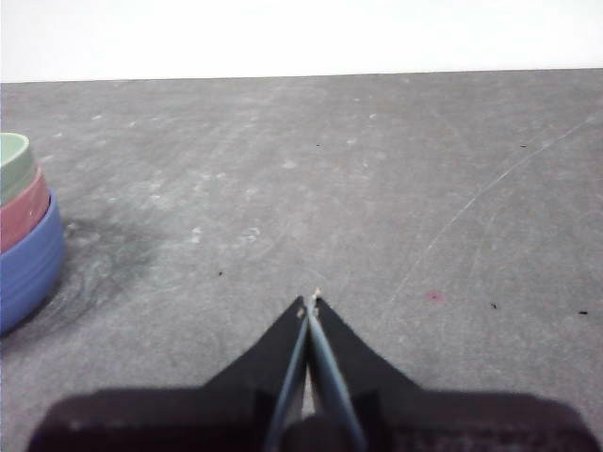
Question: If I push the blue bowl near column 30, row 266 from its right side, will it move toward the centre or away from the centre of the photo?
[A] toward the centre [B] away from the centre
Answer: B

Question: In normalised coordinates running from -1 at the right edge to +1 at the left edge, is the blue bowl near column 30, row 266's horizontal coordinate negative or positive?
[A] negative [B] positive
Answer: B

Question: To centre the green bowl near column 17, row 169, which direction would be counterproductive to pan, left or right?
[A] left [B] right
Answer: B

